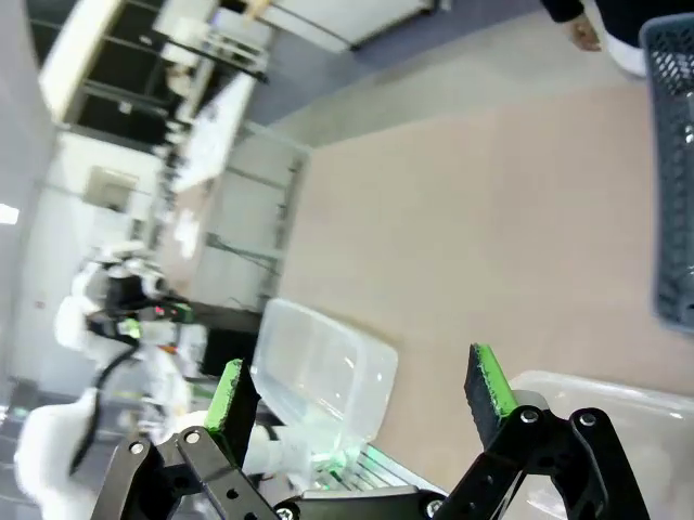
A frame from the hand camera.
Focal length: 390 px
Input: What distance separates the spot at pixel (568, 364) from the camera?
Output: 407 mm.
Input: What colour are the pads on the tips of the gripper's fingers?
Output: The pads on the fingertips are bright green.
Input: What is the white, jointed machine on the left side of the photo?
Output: A robot arm
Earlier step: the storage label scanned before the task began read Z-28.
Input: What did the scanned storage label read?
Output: Z-28
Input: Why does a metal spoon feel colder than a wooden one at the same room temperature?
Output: Metal conducts heat away from your hand faster than wood does.
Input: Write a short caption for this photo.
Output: A robot gripper hovers over a tabletop with plastic containers in a busy lab.
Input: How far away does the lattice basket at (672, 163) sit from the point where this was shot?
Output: 280 mm.
